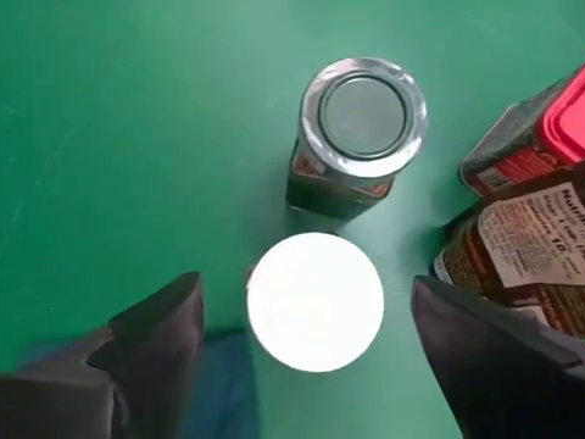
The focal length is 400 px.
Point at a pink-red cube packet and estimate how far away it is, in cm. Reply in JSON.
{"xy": [579, 104], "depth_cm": 16.2}
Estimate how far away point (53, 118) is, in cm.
24.3
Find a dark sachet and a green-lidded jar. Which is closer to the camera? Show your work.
Dark sachet: pixel (539, 244), depth ≈ 15.4 cm
Green-lidded jar: pixel (362, 116), depth ≈ 13.2 cm
Depths: 13.2 < 15.4
Closer: green-lidded jar
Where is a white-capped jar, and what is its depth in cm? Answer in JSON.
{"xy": [315, 303], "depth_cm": 12.8}
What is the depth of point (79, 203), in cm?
23.6
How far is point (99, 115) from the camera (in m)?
0.24
